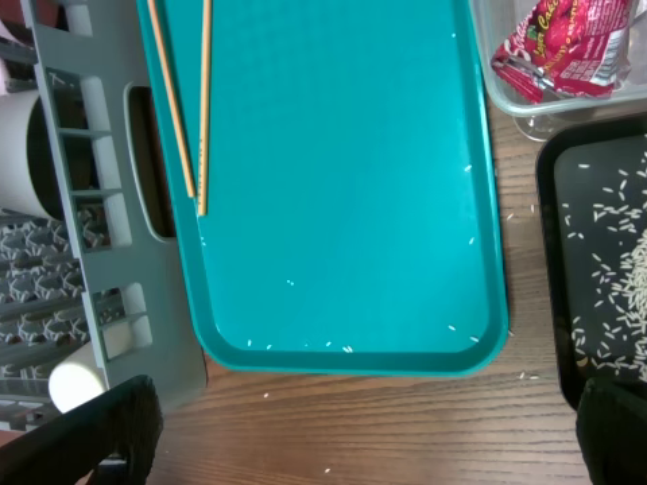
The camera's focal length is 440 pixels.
1. Tell me the sideways distance I'd have to cover to line up with the red-and-white wrapper. In inches, please. No need to be exact. Format: JSON Count right as positive.
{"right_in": 4}
2. Tell me the sideways distance I'd have to cover to line up with the teal tray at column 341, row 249. In inches, please. No need to be exact. Format: JSON Count right as positive.
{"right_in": -1}
3. Tell me the sideways distance I'd have to cover to line up with the chopstick at column 159, row 39. In inches, please. No need to be exact. Format: JSON Positive means right.
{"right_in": -8}
